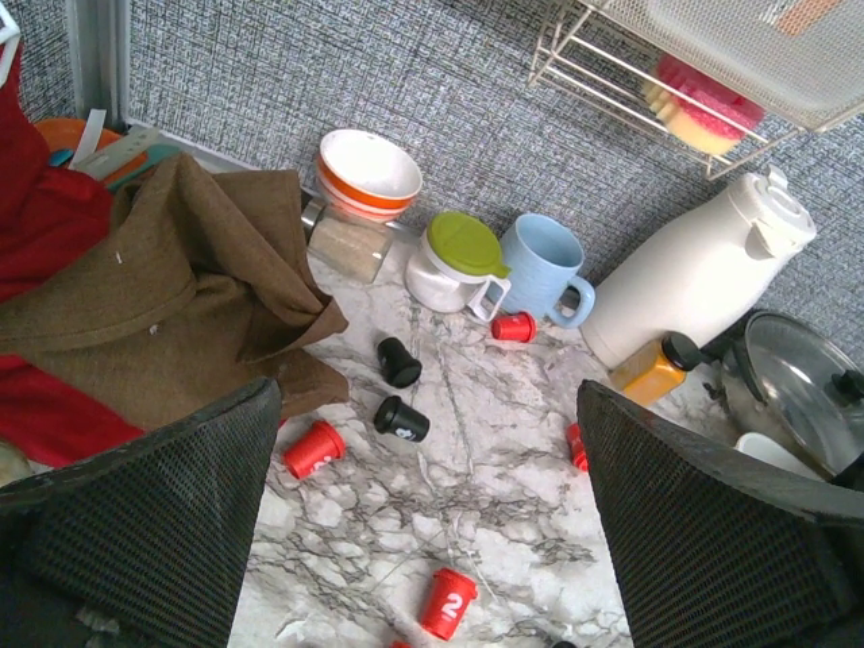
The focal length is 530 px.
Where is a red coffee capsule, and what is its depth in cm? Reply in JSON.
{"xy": [319, 446], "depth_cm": 41.0}
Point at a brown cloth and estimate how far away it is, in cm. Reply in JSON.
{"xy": [196, 300], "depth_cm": 39.0}
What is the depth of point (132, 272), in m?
0.323
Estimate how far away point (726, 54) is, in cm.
37.3
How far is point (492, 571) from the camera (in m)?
0.439
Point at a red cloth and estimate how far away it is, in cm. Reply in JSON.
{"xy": [56, 209], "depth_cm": 43.9}
